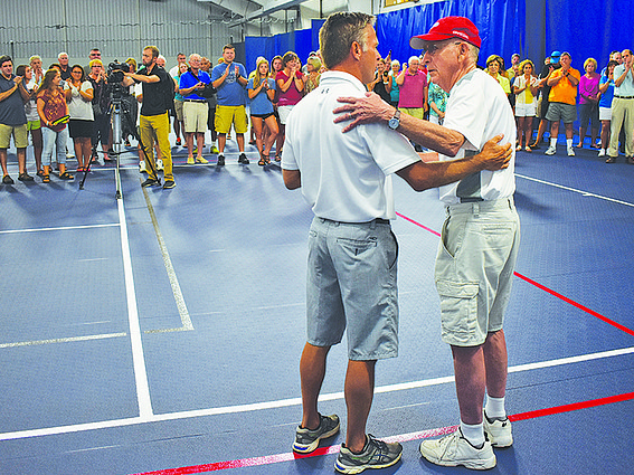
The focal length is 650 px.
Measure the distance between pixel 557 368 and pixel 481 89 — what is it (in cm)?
196

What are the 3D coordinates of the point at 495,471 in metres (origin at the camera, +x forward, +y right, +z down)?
(2.83, 0.77, 1.01)

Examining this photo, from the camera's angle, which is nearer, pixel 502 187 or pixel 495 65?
pixel 502 187

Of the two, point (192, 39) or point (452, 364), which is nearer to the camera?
point (452, 364)

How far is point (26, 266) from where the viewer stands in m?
5.86

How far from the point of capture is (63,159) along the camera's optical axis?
10372mm

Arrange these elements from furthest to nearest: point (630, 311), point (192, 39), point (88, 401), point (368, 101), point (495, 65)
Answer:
point (192, 39) → point (495, 65) → point (630, 311) → point (88, 401) → point (368, 101)

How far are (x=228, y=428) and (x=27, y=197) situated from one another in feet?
22.8

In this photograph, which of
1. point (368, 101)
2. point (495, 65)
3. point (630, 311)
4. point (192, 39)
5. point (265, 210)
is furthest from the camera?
point (192, 39)

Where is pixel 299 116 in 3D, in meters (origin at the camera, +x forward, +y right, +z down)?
(2.65, -0.07, -0.49)

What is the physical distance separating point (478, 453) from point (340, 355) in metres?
1.32

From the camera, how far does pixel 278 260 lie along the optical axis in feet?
19.6

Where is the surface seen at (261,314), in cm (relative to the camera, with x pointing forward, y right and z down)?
(469, -40, 56)

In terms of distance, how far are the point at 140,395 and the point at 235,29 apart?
1245 inches

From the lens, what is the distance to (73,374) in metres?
3.74

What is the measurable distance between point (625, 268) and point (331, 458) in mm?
3780

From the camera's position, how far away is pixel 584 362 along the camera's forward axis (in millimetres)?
3850

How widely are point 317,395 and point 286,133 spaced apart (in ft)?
3.79

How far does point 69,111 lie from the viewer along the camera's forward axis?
10024 mm

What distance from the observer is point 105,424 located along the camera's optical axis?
10.5ft

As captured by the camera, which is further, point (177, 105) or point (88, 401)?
point (177, 105)

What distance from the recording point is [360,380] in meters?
2.66

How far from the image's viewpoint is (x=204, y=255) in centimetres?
620
